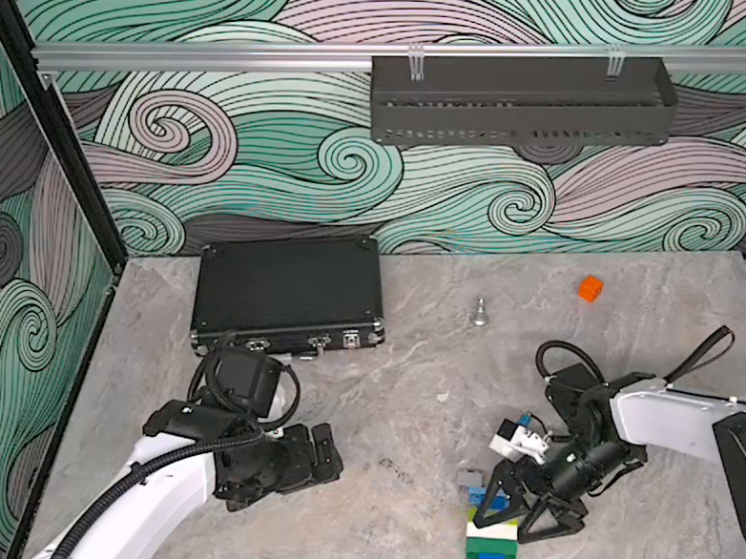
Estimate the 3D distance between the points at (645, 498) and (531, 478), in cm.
22.6
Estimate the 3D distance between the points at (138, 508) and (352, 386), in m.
0.570
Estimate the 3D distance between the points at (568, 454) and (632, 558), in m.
0.187
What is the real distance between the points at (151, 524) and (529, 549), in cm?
53.6
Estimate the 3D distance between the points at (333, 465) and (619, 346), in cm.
55.7
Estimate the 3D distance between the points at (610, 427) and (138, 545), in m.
0.476
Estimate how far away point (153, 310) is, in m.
1.170
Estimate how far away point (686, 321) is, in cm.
115.1
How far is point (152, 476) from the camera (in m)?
0.538
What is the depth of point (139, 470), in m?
0.527
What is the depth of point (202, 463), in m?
0.566
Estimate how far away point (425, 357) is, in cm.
110.3
